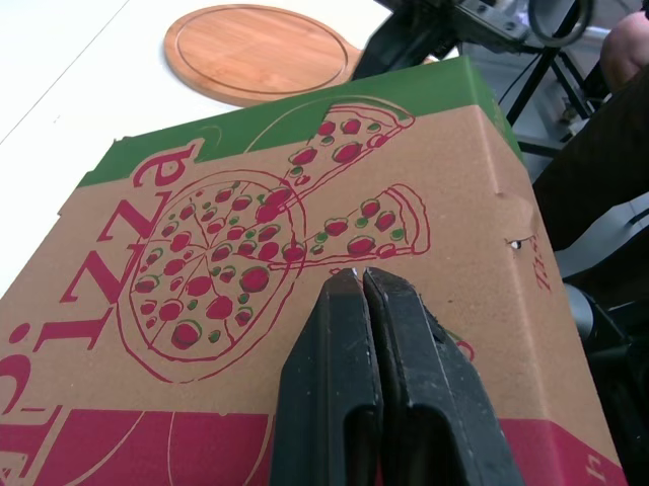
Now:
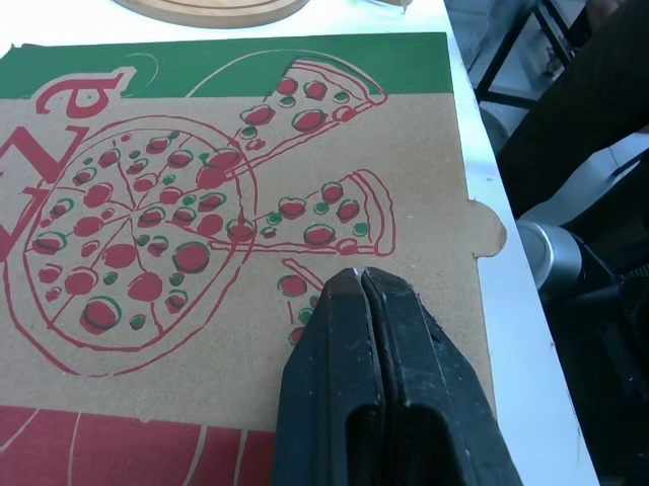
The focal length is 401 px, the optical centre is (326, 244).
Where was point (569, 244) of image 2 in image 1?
[582, 302]
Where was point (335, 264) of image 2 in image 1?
hidden
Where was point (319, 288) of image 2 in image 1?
hidden
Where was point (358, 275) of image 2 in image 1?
on the gripper
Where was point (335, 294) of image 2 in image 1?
on the gripper
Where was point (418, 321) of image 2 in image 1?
on the gripper
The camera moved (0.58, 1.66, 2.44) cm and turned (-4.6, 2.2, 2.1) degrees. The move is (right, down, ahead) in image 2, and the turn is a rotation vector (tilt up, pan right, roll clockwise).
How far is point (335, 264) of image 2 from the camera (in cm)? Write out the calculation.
Same point in image 1: hidden, so can't triangulate
Estimated depth ≈ 11.2 cm
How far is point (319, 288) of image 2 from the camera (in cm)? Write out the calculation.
Same point in image 1: hidden, so can't triangulate
Estimated depth ≈ 10.8 cm
